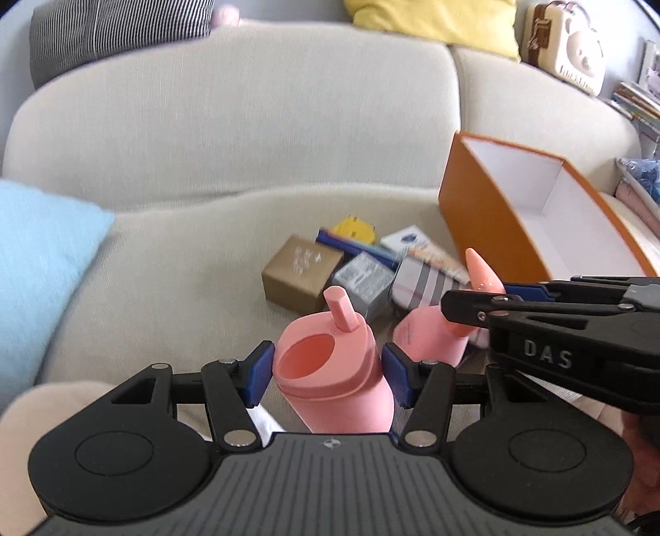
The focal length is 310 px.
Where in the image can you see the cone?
[479, 270]

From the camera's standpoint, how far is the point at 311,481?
0.049 meters

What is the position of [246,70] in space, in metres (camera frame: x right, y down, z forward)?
(-0.139, -0.311, 0.377)

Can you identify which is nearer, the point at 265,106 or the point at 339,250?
the point at 339,250

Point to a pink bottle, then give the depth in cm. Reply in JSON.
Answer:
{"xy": [330, 371], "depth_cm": 11.9}

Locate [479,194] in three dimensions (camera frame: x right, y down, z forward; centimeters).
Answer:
(16.3, -9.2, 31.8)

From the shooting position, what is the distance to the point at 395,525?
0.125ft

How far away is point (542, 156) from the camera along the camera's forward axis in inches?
14.34

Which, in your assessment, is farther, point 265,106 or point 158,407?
point 265,106

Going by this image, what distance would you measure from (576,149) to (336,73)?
644 millimetres

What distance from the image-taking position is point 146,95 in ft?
1.137

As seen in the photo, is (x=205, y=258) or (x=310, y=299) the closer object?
(x=310, y=299)

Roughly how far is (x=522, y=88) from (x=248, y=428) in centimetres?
74.8

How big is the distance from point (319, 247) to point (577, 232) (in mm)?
389

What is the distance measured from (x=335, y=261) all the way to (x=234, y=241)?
14.5cm

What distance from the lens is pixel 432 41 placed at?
0.436 metres

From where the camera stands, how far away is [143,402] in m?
0.073

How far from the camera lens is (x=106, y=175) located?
377mm

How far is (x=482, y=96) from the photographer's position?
1.582 ft
